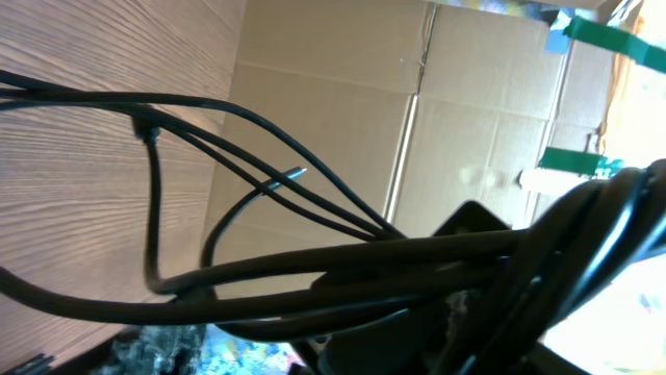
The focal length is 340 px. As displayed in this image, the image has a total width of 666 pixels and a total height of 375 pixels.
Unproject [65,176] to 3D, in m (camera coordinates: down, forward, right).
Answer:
(-0.014, 0.416, -0.334)

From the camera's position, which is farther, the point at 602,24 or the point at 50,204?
the point at 602,24

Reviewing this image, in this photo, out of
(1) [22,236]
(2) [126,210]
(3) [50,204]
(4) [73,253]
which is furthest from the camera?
(2) [126,210]

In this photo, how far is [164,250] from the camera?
0.677m

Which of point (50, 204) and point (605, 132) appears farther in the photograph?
point (605, 132)

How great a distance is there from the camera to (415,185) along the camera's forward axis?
0.774 meters

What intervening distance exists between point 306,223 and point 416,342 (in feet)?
2.318

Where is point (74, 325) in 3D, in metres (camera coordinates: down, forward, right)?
(0.198, 0.482, -0.374)

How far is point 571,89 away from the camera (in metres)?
0.728

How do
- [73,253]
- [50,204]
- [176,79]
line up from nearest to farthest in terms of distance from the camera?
[50,204] → [73,253] → [176,79]

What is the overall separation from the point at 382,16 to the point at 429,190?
410mm

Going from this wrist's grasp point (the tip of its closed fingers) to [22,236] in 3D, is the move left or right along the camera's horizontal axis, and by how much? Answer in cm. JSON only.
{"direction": "left", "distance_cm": 35.3}

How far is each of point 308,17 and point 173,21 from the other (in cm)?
33.5

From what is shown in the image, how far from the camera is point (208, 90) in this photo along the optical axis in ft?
2.340

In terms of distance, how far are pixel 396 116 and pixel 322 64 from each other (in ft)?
0.697

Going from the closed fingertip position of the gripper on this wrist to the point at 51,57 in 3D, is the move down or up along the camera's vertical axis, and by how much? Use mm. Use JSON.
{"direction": "up", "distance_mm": 177}

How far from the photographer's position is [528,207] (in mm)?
755

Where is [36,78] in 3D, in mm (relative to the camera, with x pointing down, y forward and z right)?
(-117, 359, -318)

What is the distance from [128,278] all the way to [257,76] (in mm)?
507

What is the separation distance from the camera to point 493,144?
0.754 m

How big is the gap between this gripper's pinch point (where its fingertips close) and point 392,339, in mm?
29

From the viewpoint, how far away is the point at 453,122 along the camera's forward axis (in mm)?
760

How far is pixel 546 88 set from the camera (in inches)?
28.89

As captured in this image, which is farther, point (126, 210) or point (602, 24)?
point (602, 24)

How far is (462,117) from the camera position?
757 mm

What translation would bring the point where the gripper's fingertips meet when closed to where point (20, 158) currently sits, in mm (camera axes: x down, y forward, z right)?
(-65, 264, -336)

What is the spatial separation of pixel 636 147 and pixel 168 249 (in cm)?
101.5
